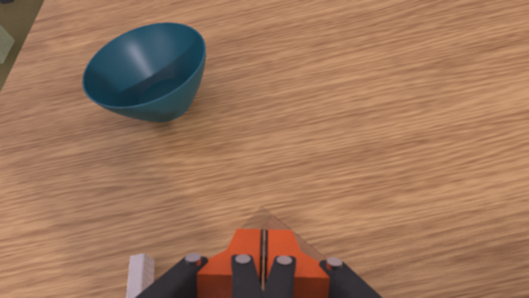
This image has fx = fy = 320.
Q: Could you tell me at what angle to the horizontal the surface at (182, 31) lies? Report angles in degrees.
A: 72°
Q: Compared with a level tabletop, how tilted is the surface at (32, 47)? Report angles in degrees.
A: 0°
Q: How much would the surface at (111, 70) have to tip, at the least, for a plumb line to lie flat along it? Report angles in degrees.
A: 27°
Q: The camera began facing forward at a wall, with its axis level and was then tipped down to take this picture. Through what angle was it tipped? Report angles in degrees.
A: 54°
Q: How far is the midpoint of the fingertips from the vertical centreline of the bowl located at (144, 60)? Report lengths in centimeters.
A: 21.3 cm
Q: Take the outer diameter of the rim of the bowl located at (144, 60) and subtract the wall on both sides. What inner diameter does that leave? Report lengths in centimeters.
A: 10.7 cm
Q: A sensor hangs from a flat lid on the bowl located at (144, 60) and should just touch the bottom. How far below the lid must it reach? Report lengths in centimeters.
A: 4.7 cm
